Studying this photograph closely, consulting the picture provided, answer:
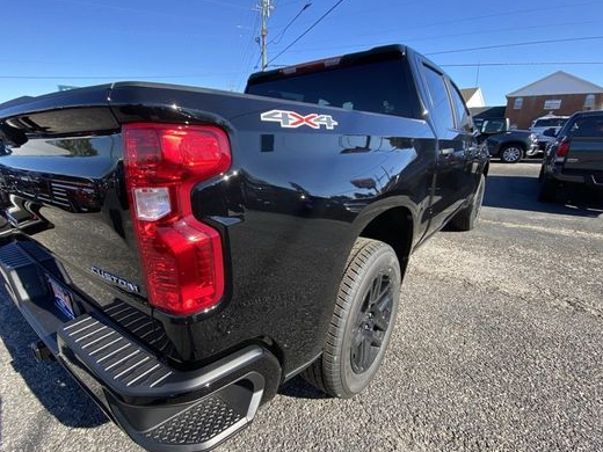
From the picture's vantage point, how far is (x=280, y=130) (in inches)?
49.7

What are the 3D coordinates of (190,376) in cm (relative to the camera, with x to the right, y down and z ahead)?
(-36, 48, 109)

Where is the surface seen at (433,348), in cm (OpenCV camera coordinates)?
(92, 86, 252)

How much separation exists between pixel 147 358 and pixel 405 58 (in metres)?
2.52

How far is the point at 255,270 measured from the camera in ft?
4.05

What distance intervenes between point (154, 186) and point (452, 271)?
3610 mm

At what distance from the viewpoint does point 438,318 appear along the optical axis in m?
2.93

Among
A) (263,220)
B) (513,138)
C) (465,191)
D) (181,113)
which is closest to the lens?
(181,113)

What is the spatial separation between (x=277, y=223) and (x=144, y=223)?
1.48 ft

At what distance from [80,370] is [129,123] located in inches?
37.5

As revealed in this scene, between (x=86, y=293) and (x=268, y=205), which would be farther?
(x=86, y=293)

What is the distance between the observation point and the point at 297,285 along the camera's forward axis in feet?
4.65

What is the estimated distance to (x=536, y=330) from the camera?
2783mm

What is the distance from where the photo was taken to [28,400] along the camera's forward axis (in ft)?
6.18

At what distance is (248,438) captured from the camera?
174 centimetres

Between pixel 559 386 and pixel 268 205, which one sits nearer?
pixel 268 205

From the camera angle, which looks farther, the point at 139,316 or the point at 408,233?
the point at 408,233

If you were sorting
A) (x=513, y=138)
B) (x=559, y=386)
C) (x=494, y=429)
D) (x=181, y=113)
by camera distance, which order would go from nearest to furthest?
(x=181, y=113), (x=494, y=429), (x=559, y=386), (x=513, y=138)

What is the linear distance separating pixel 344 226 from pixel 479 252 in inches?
144

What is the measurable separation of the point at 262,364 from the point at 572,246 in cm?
514

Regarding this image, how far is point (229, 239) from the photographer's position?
3.65 ft

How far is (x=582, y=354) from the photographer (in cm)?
252

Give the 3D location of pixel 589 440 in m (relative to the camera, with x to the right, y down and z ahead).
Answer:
(1.41, 1.06, 1.81)
